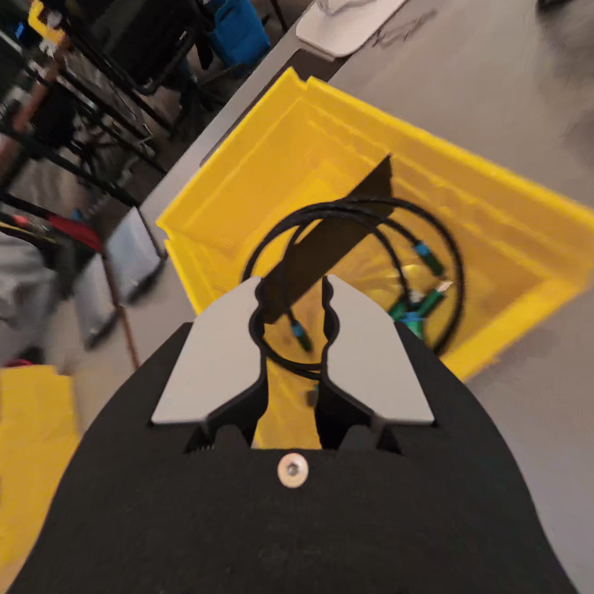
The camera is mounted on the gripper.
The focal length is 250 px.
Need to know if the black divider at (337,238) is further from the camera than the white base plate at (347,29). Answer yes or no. no
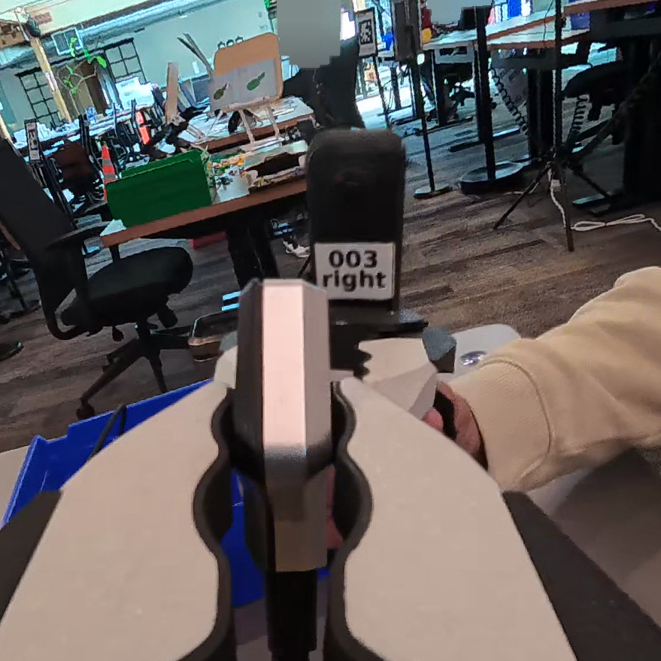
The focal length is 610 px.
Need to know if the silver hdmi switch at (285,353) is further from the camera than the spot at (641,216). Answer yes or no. no
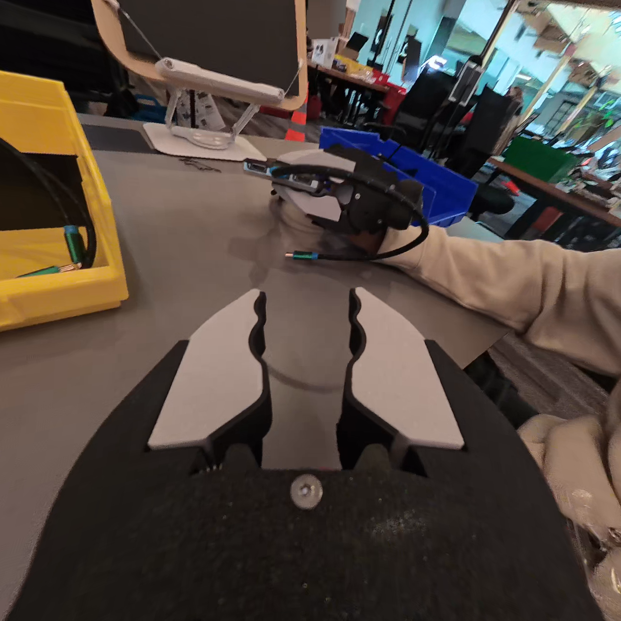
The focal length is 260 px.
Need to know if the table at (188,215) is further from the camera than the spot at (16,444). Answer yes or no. yes
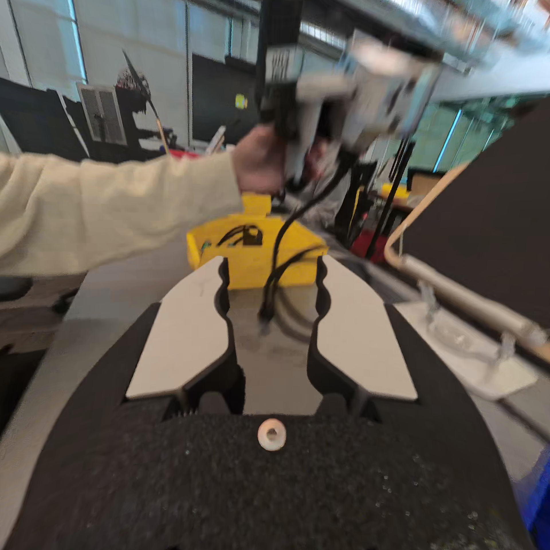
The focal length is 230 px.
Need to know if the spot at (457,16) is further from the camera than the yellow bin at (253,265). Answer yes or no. yes
